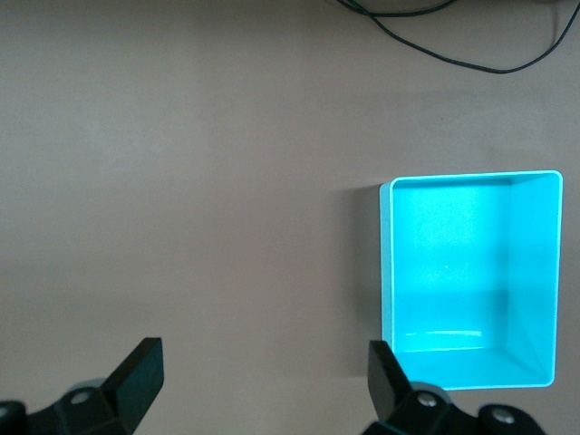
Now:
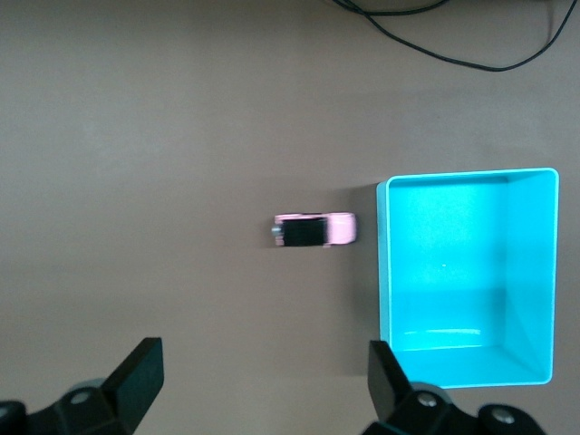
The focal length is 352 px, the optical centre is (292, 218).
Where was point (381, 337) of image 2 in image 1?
[383, 338]
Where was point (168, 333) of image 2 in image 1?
[168, 332]
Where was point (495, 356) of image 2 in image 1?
[497, 358]
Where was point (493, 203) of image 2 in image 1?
[496, 205]
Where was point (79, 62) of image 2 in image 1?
[83, 60]
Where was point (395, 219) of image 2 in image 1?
[398, 220]
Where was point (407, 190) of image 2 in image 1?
[410, 192]
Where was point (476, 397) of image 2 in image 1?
[477, 398]
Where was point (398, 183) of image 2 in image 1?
[402, 184]
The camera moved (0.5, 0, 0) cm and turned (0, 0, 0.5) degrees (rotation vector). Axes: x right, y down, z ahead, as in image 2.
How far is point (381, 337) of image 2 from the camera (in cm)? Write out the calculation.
Match in image 1: (383, 338)
Lens distortion: small
Without the rotation = (383, 338) rotated by (0, 0, -0.5) degrees = (384, 337)
Shift in x = 384 - 381 = 3 px, too small to triangulate
Estimated depth ≈ 60.0 cm
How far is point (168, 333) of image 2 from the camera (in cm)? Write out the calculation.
Match in image 1: (168, 332)
Lens distortion: small
Without the rotation = (168, 332) rotated by (0, 0, -0.5) degrees = (169, 333)
Shift in x = 169 - 168 = 1 px, too small to triangulate
Estimated depth ≈ 62.0 cm
